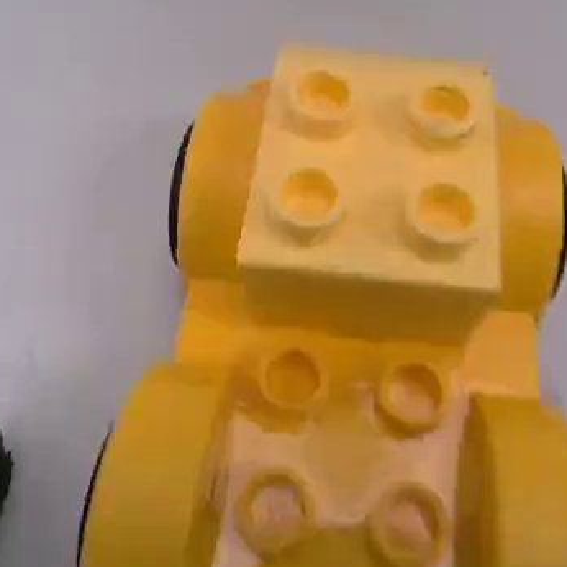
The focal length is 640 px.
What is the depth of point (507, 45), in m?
0.152
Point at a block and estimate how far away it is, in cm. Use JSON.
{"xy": [374, 174], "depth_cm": 8.3}
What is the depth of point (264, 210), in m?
0.080
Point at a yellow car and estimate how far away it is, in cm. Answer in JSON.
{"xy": [171, 502], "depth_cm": 6.7}
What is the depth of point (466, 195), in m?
0.080
